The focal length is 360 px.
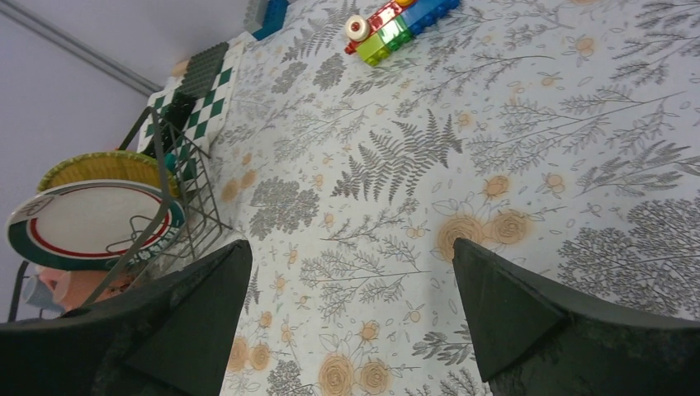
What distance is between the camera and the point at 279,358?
0.376 m

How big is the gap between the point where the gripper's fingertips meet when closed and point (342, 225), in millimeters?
243

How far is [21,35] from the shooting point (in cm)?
72.7

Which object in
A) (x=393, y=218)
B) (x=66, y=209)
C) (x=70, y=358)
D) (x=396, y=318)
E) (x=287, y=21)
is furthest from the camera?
(x=287, y=21)

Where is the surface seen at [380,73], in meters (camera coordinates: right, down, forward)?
(0.034, -0.161, 0.445)

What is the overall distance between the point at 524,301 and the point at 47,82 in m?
1.004

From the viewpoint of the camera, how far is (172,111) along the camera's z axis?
69.7cm

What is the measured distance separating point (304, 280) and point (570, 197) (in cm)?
26.9

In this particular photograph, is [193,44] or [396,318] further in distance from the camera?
[193,44]

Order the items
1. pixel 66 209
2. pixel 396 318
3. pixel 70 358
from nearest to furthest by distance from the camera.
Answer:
pixel 70 358 < pixel 396 318 < pixel 66 209

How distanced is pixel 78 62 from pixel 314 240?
0.795 meters

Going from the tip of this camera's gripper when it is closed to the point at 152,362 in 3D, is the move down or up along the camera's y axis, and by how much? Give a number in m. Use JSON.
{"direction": "down", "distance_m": 0.017}

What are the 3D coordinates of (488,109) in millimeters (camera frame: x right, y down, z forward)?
(129, -89, 341)

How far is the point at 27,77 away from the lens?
0.727 metres

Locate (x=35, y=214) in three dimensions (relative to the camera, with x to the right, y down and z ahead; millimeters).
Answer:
(-392, 16, 435)

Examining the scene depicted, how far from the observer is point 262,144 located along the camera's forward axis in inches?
21.13

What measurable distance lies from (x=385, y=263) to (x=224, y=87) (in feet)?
1.683

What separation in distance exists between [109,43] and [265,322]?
768 mm

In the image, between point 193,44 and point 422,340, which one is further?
point 193,44

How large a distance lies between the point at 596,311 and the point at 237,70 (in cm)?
71.2

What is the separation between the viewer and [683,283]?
0.220 metres

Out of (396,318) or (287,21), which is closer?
(396,318)

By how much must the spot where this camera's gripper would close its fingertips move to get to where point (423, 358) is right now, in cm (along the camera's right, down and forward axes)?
(5.9, 11.0, 14.3)

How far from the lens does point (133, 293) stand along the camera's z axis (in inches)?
3.40

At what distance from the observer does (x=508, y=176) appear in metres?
0.307

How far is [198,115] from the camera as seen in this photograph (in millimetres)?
699

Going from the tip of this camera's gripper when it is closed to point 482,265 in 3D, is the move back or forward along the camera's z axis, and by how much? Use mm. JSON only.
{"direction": "back", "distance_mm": 35}
